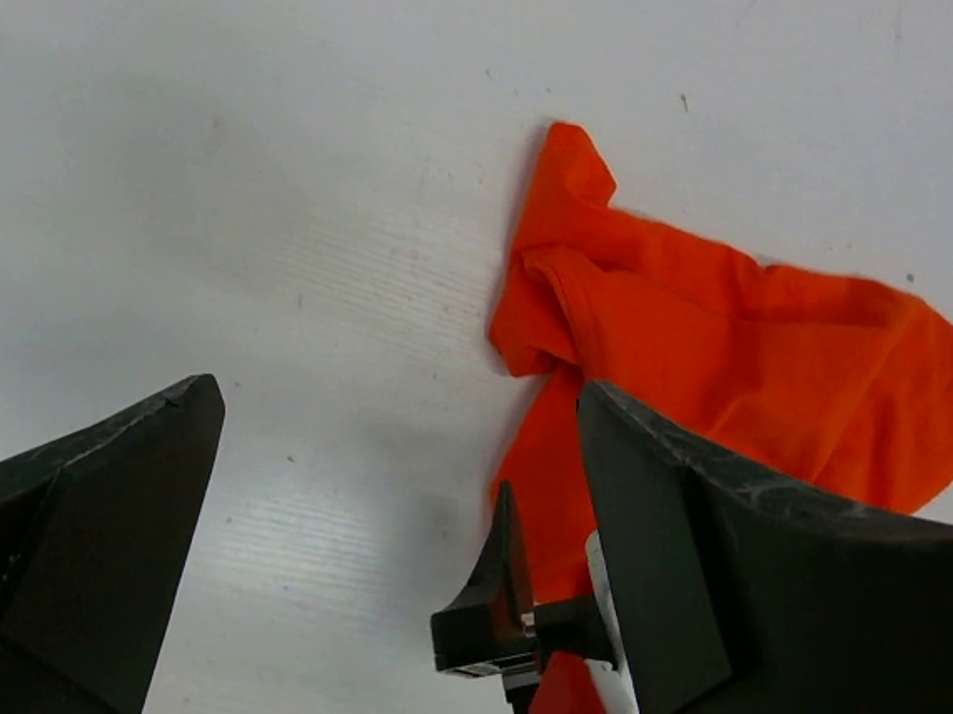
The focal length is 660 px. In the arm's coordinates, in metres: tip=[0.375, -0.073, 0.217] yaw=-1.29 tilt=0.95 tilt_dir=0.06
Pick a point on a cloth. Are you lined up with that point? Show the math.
Cloth: pixel (826, 376)
Going straight down, the gripper lands at: (300, 363)
Offset right in the image ~ 0.286 m
Offset up in the image ~ -0.009 m
Image right, in the arm's axes = (cos(yaw), sin(yaw)) = (cos(-1.29), sin(-1.29)) = (0.277, -0.961)
Image up, in the arm's axes = (-sin(yaw), cos(yaw)) = (0.961, 0.277)
Move = offset right * image right + offset up * image up = 0.286 * (0.277, -0.961) + (-0.009) * (0.961, 0.277) = (0.071, -0.277) m
New position = tip + move = (0.375, -0.073) + (0.071, -0.277) = (0.446, -0.350) m
Distance to move = sqrt(0.071**2 + (-0.277)**2) = 0.286 m
Lined up (within 0.02 m)? 0.286 >= 0.02, so no
